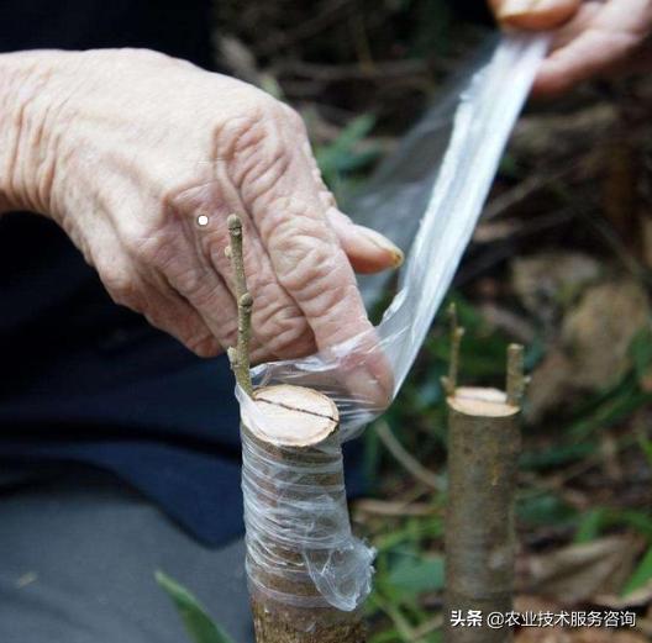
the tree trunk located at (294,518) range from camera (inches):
25.4
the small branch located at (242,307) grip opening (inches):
0.2
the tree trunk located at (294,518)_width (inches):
1.6
